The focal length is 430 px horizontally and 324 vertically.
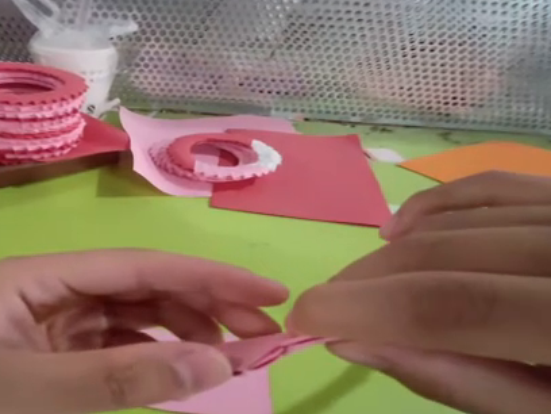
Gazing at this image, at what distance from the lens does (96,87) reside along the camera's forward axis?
47.5cm

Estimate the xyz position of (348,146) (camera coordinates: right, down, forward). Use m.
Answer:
(0.073, -0.086, 0.524)

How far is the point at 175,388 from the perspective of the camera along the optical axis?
0.09m

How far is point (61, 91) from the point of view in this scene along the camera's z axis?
13.17 inches

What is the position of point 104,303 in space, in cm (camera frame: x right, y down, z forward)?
(-5.3, 4.0, 12.5)

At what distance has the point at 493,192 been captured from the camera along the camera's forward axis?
5.10 inches

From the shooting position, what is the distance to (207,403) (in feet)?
0.60

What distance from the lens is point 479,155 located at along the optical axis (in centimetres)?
58.8

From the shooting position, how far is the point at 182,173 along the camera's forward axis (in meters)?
0.39

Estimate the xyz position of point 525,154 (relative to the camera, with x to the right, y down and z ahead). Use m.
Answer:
(0.282, -0.079, 0.630)

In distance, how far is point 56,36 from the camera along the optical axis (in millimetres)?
415

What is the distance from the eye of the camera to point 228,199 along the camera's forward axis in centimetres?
37.4
